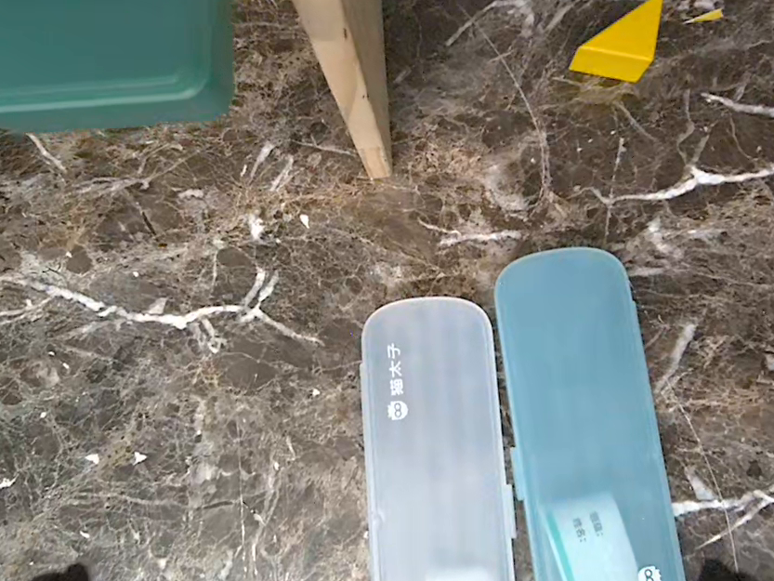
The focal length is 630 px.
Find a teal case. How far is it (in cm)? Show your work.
Pixel: (587, 459)
Edges: (516, 493), (663, 466)
Apparent size = sqrt((663 - 516)^2 + (493 - 466)^2) = 149 px
True size ≈ 7.8 cm
Depth = focal length * true size / apparent size = 630 * 7.8 / 149 = 33.0 cm
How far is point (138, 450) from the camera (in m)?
0.370
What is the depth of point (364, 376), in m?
0.352
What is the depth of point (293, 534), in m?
0.355
